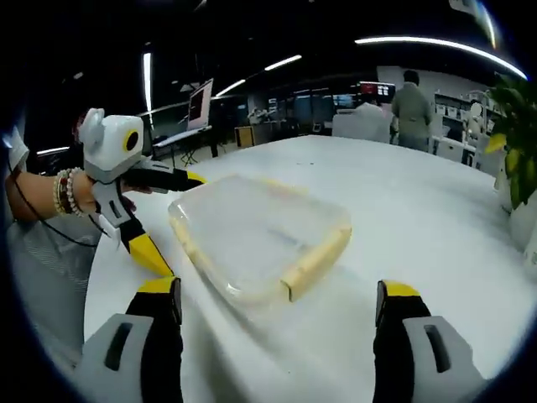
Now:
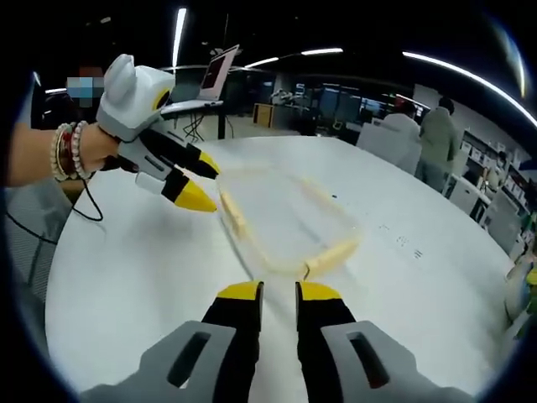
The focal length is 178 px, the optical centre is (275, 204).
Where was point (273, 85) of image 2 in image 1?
[246, 106]
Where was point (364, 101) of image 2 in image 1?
[336, 97]
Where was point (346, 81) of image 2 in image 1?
[315, 84]
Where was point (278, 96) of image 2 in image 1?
[254, 115]
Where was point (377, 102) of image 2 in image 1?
[348, 95]
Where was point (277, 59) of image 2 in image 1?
[244, 81]
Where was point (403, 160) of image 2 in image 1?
[376, 137]
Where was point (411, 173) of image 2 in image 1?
[387, 145]
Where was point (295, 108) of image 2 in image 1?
[273, 123]
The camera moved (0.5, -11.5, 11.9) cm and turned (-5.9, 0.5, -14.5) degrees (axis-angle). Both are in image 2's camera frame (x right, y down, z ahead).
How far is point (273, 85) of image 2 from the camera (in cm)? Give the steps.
Same point in image 1: (246, 106)
Lens distortion: too large to triangulate
Estimated depth ≈ 506.6 cm
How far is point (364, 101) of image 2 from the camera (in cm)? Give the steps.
Same point in image 1: (336, 97)
Lens distortion: too large to triangulate
Estimated depth ≈ 399.8 cm
